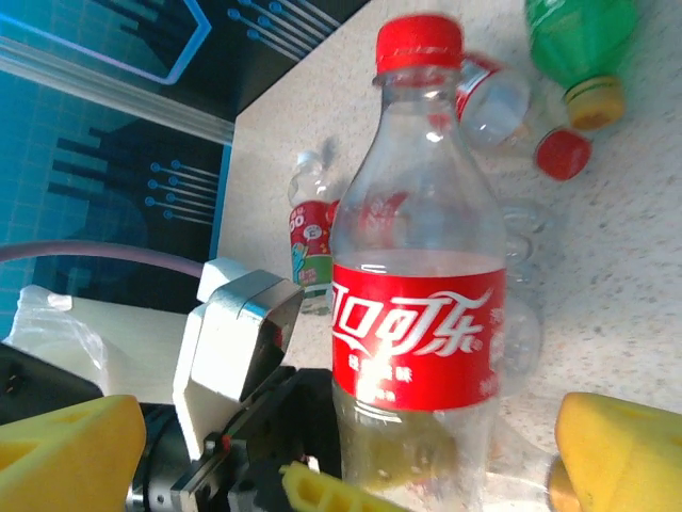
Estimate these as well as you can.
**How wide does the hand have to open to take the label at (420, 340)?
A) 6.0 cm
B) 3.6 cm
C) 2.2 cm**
A) 6.0 cm

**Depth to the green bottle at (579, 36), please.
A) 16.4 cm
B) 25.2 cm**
B) 25.2 cm

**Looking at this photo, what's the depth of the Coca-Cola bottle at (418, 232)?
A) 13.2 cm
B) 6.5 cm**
A) 13.2 cm

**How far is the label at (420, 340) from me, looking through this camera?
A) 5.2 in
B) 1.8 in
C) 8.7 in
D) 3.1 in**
A) 5.2 in

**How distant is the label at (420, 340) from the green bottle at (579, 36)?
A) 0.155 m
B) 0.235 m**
B) 0.235 m

